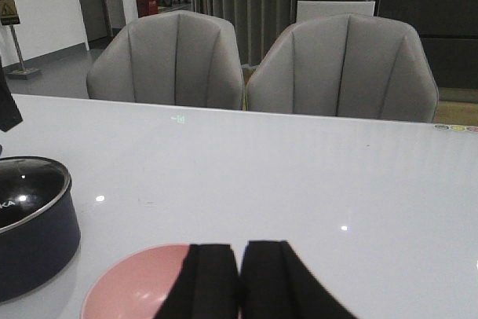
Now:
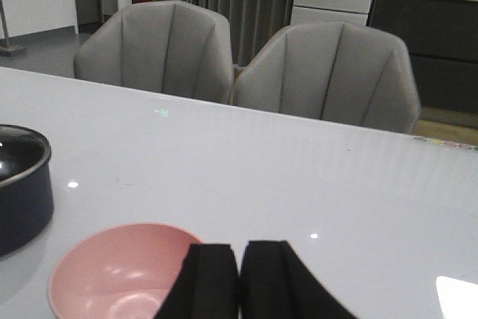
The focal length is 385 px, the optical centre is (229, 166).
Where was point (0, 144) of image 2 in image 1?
[23, 177]
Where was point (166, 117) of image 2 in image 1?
[181, 130]
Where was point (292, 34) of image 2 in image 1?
[298, 31]
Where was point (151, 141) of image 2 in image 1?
[168, 156]
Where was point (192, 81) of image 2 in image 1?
[203, 89]
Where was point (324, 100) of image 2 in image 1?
[338, 95]
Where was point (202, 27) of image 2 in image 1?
[207, 35]
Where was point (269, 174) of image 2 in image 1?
[288, 179]
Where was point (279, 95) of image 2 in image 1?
[292, 94]
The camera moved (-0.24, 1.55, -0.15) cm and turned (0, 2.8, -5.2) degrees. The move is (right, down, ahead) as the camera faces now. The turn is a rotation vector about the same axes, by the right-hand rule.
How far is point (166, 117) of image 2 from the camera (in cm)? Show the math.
In image 1: (181, 130)
Lens distortion: small
Without the rotation = (181, 130) rotated by (0, -2.8, 5.2) degrees = (165, 125)
Shift in y = 125 − 117 = 8 px, too small to triangulate
Depth ≈ 80.6 cm
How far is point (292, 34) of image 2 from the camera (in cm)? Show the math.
In image 1: (298, 31)
Lens distortion: small
Without the rotation = (298, 31) rotated by (0, -2.8, 5.2) degrees = (291, 38)
Shift in y = 38 − 34 = 4 px, too small to triangulate
Depth ≈ 110.5 cm
